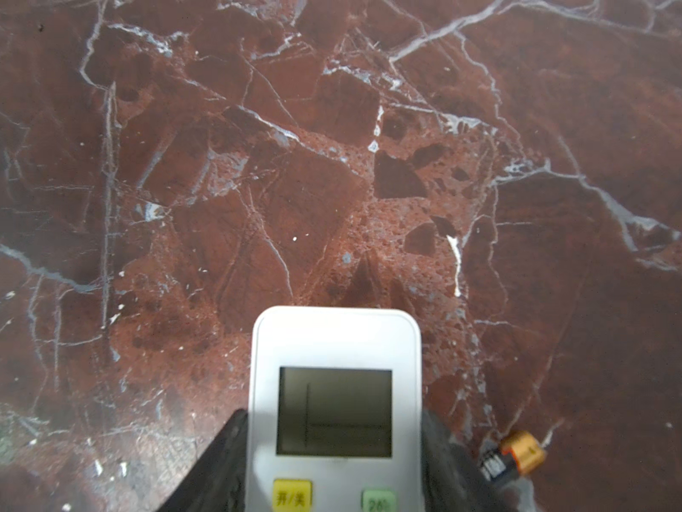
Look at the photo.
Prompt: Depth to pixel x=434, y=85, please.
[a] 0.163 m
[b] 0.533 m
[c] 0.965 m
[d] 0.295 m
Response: [a]

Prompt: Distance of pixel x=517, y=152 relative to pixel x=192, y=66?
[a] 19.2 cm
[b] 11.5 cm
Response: [a]

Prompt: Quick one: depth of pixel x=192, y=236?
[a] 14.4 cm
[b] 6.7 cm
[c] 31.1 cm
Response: [a]

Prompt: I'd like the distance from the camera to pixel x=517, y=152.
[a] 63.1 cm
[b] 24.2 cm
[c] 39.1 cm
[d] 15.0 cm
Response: [d]

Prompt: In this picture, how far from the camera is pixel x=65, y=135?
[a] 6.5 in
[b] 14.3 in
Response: [a]

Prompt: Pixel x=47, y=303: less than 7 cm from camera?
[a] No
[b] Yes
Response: [a]

